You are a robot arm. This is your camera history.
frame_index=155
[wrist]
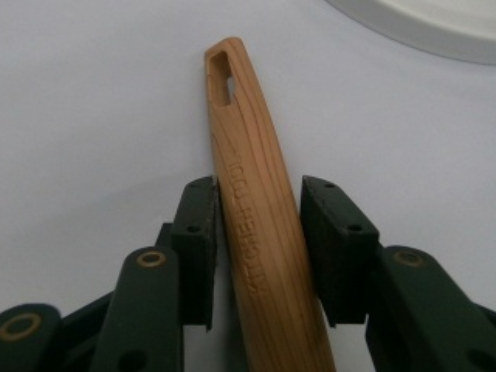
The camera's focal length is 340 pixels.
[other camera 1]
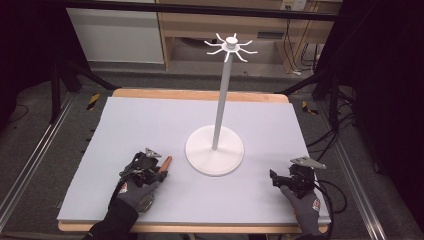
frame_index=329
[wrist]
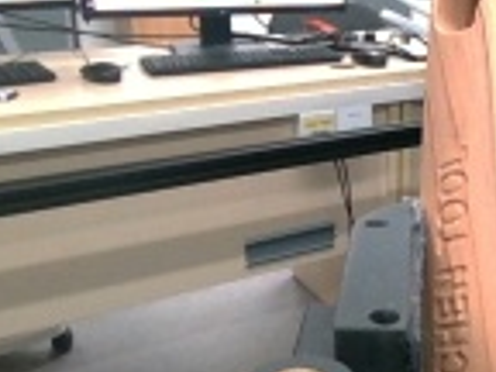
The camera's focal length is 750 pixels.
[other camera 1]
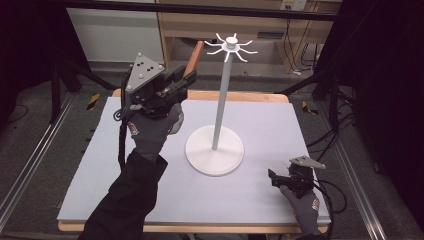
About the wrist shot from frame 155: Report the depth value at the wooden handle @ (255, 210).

Approximately 8.8 centimeters.

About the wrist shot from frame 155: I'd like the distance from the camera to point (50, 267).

Approximately 10.1 centimeters.

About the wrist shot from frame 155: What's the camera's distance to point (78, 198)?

Approximately 10.8 centimeters.

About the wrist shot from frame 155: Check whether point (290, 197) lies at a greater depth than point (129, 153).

No.

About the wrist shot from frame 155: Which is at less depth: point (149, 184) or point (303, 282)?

Point (303, 282).

